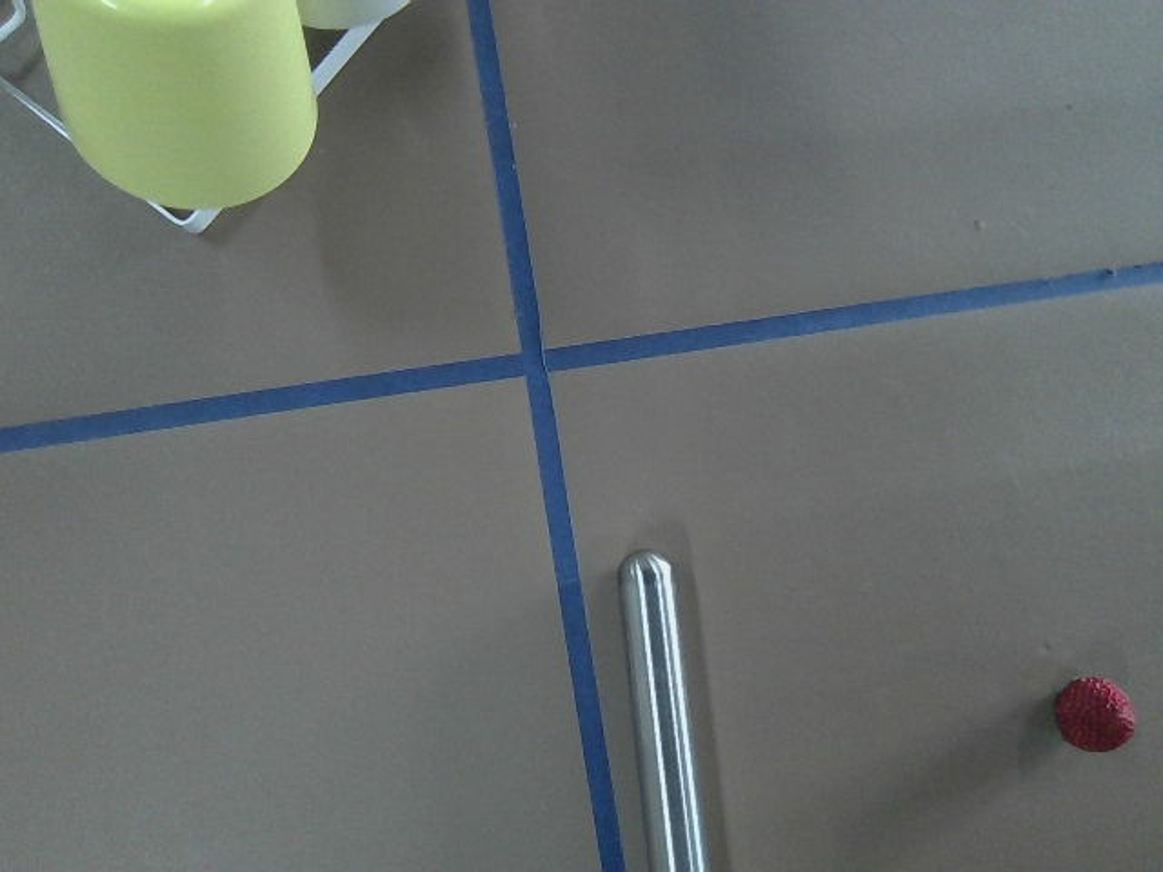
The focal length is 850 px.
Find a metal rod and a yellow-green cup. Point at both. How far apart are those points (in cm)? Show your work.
Metal rod: at (676, 840), depth: about 34.4 cm
Yellow-green cup: at (184, 95), depth: about 22.5 cm
Gap in the image plane: about 29.3 cm
Depth gap = 34.4 - 22.5 = 11.9 cm
Total distance = sqrt(gap in the image plane^2 + depth gap^2) = sqrt(29.3^2 + 11.9^2) = 31.6 cm
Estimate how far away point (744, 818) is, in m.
0.356
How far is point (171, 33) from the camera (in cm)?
20.9
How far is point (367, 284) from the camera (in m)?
0.346
